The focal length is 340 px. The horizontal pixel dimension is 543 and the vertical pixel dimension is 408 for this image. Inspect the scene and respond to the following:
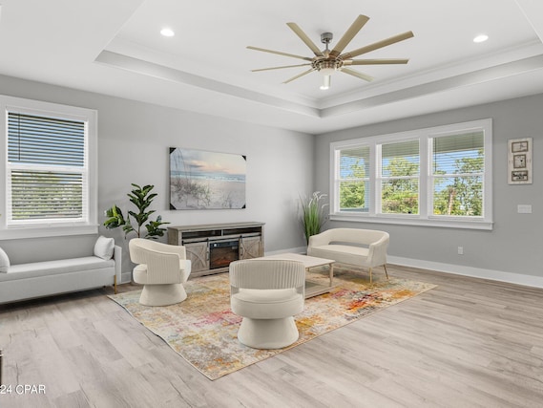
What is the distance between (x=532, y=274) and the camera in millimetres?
4772

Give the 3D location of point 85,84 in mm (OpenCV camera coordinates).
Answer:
(-2439, -1567, 4528)

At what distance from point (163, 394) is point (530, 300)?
4334mm

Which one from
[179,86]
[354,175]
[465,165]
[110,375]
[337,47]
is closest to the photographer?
[110,375]

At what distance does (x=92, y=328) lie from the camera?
132 inches

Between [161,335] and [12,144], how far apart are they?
3169 millimetres

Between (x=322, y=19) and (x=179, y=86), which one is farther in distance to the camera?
(x=179, y=86)

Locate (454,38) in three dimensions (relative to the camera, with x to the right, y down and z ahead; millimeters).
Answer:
(2088, -1880, 3786)

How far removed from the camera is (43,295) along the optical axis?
156 inches

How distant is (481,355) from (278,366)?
1651mm

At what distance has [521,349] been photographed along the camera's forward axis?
2.78 metres

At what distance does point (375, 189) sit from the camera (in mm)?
6712

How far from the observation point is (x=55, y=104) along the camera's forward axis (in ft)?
15.0

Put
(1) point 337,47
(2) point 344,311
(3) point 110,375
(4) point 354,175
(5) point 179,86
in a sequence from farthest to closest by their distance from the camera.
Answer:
1. (4) point 354,175
2. (5) point 179,86
3. (2) point 344,311
4. (1) point 337,47
5. (3) point 110,375

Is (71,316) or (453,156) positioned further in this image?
(453,156)

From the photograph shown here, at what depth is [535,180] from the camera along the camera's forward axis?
4725mm

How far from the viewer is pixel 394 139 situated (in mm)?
6344

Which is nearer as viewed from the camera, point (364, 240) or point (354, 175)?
point (364, 240)

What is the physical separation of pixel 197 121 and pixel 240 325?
12.5ft

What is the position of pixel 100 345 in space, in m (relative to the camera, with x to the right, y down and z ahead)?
(-1.47, 1.22, 2.97)

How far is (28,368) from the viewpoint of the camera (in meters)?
2.59

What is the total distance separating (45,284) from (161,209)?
1969 millimetres

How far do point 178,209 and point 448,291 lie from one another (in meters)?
4.25
